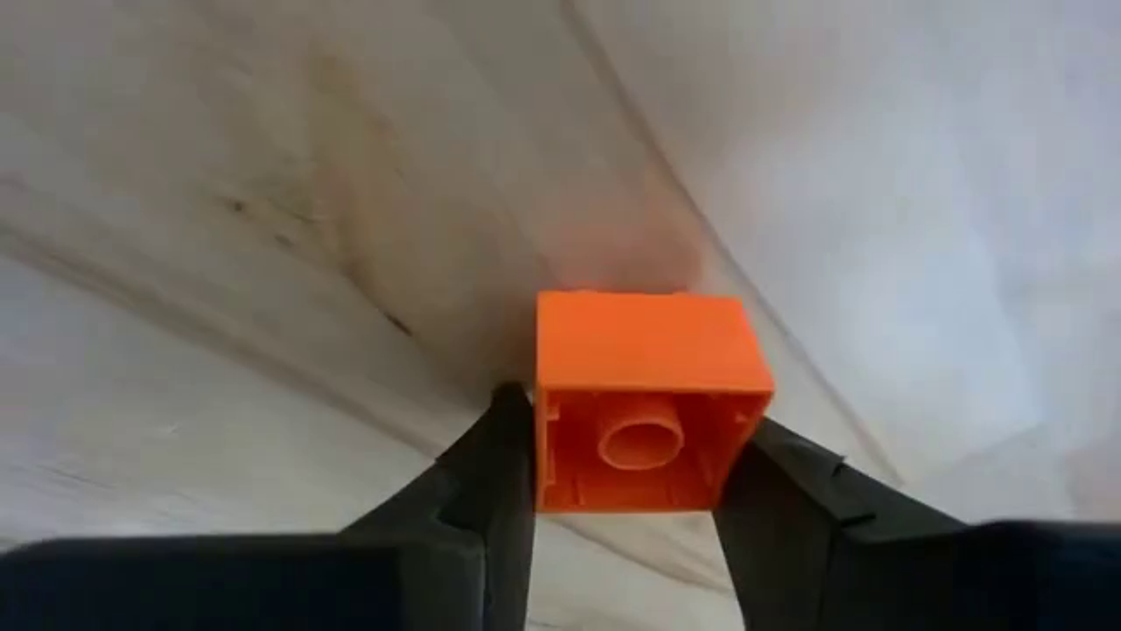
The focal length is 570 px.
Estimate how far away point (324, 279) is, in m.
0.089
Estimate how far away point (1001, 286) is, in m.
0.113
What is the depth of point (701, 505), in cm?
9.7
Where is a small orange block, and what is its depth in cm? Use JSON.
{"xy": [655, 384], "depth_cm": 7.7}
